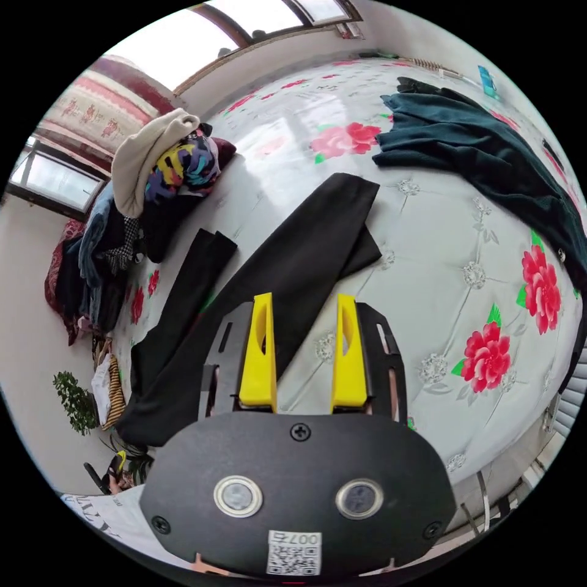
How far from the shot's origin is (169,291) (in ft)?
1.314

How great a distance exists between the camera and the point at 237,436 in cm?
4.3

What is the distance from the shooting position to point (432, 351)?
159mm

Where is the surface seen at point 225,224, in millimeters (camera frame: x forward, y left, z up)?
(346, 153, 166)

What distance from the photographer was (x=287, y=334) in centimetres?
22.1

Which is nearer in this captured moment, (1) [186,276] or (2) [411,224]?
(2) [411,224]

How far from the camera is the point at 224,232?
34.2cm

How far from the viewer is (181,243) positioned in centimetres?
42.2

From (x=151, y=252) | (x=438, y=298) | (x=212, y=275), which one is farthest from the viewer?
(x=151, y=252)

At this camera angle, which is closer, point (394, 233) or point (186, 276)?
point (394, 233)

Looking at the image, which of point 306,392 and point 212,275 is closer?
point 306,392

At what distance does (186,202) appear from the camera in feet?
1.317

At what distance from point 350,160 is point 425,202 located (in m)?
0.160

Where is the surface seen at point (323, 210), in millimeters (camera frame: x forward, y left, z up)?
(232, -43, 130)

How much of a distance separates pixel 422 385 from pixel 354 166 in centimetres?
36.1

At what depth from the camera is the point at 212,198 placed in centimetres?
40.2

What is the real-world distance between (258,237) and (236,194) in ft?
0.552

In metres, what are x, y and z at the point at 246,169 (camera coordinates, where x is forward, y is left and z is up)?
(0.370, 0.126, 0.343)

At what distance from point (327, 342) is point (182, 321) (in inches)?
11.96

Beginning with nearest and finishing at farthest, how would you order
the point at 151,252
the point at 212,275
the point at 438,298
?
the point at 438,298
the point at 212,275
the point at 151,252

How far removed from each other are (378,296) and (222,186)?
47.7 centimetres

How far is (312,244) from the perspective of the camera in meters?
0.231

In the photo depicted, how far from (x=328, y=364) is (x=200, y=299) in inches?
10.69
